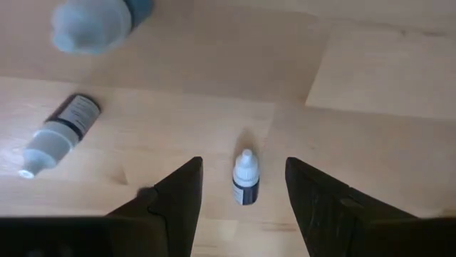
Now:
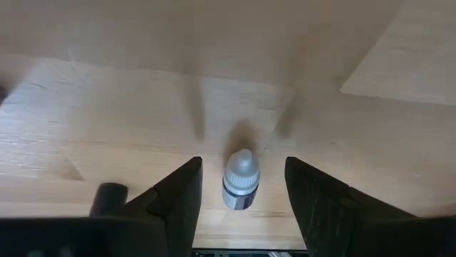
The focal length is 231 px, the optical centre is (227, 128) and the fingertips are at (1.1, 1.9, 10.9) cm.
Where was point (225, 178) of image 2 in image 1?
[234, 174]
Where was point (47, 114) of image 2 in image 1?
[114, 128]
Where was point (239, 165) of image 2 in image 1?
[243, 160]
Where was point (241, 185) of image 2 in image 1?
[245, 177]
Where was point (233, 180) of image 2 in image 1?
[239, 174]
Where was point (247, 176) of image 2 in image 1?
[249, 169]
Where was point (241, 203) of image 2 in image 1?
[247, 197]
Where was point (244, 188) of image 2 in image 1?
[248, 179]
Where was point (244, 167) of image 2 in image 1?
[247, 161]
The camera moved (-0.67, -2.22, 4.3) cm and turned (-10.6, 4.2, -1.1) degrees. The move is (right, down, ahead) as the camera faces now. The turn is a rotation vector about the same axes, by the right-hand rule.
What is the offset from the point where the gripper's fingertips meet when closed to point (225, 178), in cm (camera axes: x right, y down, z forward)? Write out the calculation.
Same point in image 1: (234, 174)
Lens distortion: small
Corrected for the turn = (234, 174) rotated by (10.6, -4.2, 1.1) degrees = (217, 131)
Disparity in y = 131 − 178 = -47 px
Pixels from centre = 131 − 128 = 3 px
Depth = (focal length × move down − pixels from centre × move ahead) ÷ disparity = (231 × (-2.22) − 3 × 4.3) ÷ (-47) = (-512.82 − 12.9) ÷ (-47) = -525.72 ÷ (-47) = 11.2 cm
Right of the camera = (x − centre x) × depth ÷ focal length = (225 − 227) × 11.2 ÷ 231 = -0.1 cm
Down from the camera = (y − centre y) × depth ÷ focal length = (178 − 128) × 11.2 ÷ 231 = 2.4 cm
Offset = (right, down, depth) − fingertips = (-0.1, 2.4, 11.2) − (1.1, 1.9, 10.9) = (-1.2, 0.5, 0.3) cm
Would closing now pinch that exact spot? yes
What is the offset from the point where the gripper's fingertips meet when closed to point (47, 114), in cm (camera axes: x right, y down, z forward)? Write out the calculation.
Same point in image 1: (114, 128)
Lens distortion: small
Corrected for the turn = (114, 128) rotated by (10.6, -4.2, 1.1) degrees = (90, 81)
Disparity in x = 90 − 47 = 43 px
Pixels from centre = 90 − 227 = -137 px
Depth = (focal length × move right − pixels from centre × move ahead) ÷ disparity = (231 × (-0.67) − (-137) × 4.3) ÷ 43 = (-154.77 − (-589.1)) ÷ 43 = 434.33 ÷ 43 = 10.1 cm
Right of the camera = (x − centre x) × depth ÷ focal length = (47 − 227) × 10.1 ÷ 231 = -7.9 cm
Down from the camera = (y − centre y) × depth ÷ focal length = (114 − 128) × 10.1 ÷ 231 = -0.6 cm
Offset = (right, down, depth) − fingertips = (-7.9, -0.6, 10.1) − (1.1, 1.9, 10.9) = (-9.0, -2.5, -0.8) cm
Would closing now pinch that exact spot? no
